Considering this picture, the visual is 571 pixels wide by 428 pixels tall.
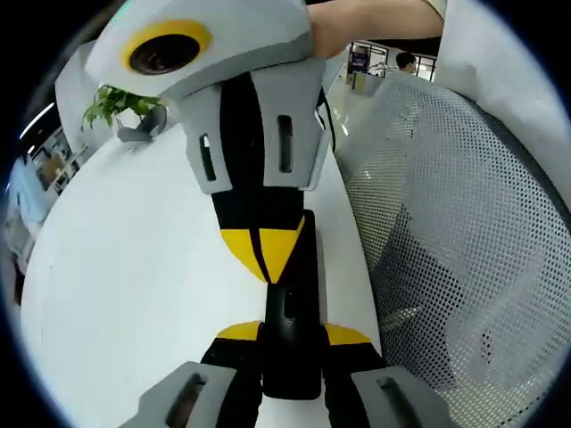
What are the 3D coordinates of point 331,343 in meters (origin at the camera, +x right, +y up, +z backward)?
(0.018, -0.056, -0.079)

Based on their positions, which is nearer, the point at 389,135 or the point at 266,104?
the point at 266,104

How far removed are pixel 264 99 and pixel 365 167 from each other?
19.5cm

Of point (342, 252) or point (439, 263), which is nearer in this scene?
point (439, 263)

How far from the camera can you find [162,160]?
283mm

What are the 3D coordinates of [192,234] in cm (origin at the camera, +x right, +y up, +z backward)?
(-10.9, -0.6, -18.0)

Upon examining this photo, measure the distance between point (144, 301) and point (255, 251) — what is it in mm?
139

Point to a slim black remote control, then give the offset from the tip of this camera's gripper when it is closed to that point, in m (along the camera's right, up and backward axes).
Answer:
(289, 325), offset (-0.001, -0.009, 0.019)

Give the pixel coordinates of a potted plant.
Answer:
(112, 106)

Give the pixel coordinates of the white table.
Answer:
(134, 268)

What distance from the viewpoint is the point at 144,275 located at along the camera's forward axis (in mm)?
148

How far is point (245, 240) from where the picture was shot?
0.107 m

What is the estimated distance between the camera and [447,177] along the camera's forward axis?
0.119 metres

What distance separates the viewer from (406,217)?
0.529 ft

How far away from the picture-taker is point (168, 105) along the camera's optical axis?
14.31 inches

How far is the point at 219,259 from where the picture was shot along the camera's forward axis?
164mm

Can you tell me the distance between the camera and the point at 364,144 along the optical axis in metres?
0.234

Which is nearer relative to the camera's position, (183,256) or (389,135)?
(183,256)

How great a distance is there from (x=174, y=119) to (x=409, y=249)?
0.644 m

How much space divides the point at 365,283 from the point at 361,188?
12.5cm
